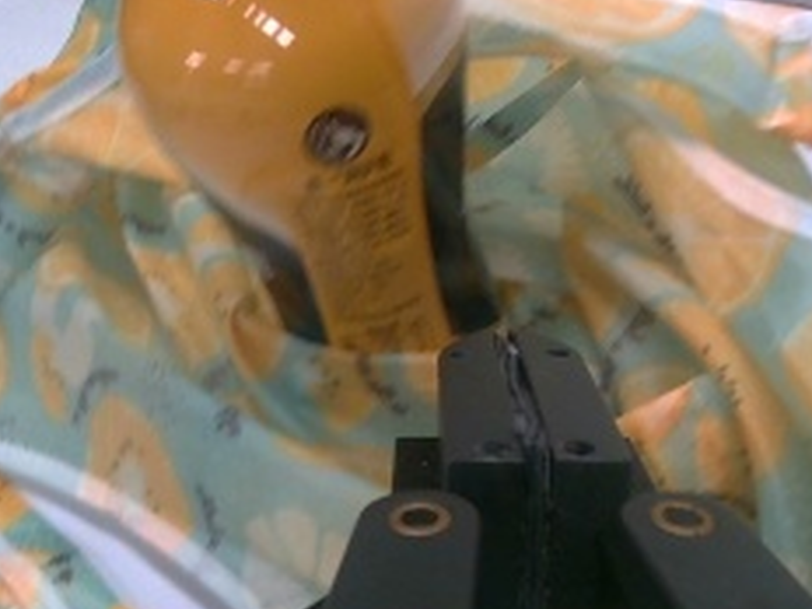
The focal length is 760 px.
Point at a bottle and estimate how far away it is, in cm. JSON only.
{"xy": [295, 61], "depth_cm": 11.3}
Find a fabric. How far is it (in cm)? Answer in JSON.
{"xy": [71, 362], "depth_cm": 20.9}
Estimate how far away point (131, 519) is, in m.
0.196
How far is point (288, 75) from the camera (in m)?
0.113
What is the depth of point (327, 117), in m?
0.117
